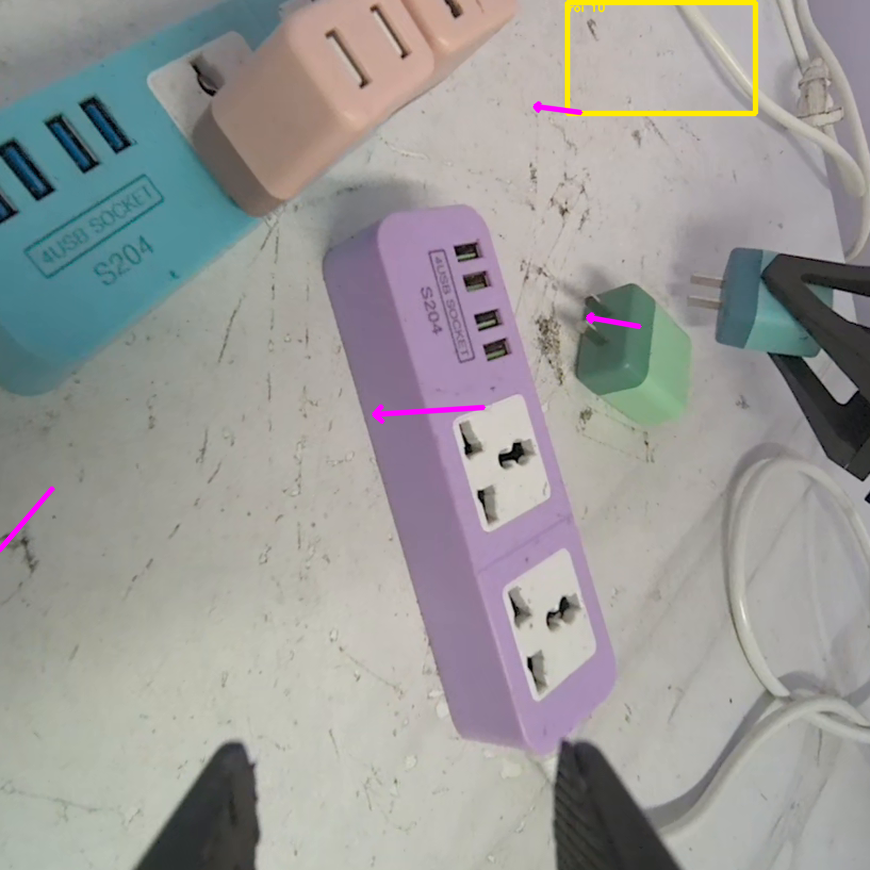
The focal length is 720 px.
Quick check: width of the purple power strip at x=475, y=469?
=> About 5.6 centimetres.
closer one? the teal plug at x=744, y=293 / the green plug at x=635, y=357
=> The green plug.
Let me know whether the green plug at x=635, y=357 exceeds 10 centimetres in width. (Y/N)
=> N.
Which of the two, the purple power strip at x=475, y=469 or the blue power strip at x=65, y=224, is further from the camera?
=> The purple power strip.
